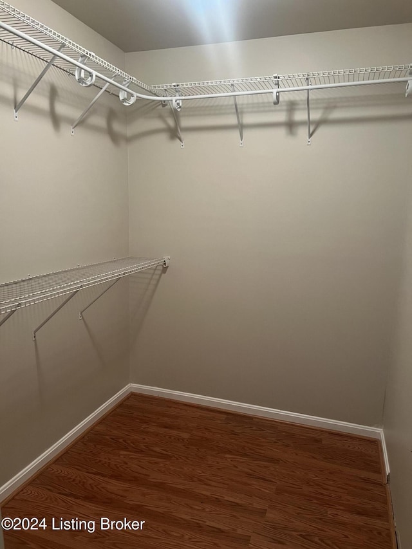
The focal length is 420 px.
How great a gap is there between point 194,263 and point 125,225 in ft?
1.78

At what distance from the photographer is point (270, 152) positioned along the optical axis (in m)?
2.52

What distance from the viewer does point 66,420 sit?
2.39 metres

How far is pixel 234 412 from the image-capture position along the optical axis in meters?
2.82

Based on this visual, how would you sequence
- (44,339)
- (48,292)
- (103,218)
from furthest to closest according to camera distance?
(103,218)
(44,339)
(48,292)

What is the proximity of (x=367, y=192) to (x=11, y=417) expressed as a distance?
2201 mm

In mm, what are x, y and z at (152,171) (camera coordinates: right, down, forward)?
(-354, -686, 2789)

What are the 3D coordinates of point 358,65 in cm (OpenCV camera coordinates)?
(84, -115, 229)

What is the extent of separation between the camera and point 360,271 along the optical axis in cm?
245

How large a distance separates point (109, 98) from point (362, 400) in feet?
7.94

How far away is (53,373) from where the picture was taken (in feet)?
7.41

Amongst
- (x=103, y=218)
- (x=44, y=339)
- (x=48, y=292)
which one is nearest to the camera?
(x=48, y=292)

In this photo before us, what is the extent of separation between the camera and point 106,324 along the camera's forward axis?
8.97ft

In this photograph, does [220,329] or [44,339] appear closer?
[44,339]

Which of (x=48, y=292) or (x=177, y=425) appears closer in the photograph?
(x=48, y=292)

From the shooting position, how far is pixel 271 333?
2.69 metres

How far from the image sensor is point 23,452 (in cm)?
208

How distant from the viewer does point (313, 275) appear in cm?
255

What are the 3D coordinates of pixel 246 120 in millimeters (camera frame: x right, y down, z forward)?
(248, -939, 2545)

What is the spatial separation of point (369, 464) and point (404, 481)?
66 cm

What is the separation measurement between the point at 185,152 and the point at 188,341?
4.13 ft

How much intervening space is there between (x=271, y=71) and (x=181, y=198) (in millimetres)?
930

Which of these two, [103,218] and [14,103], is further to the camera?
[103,218]
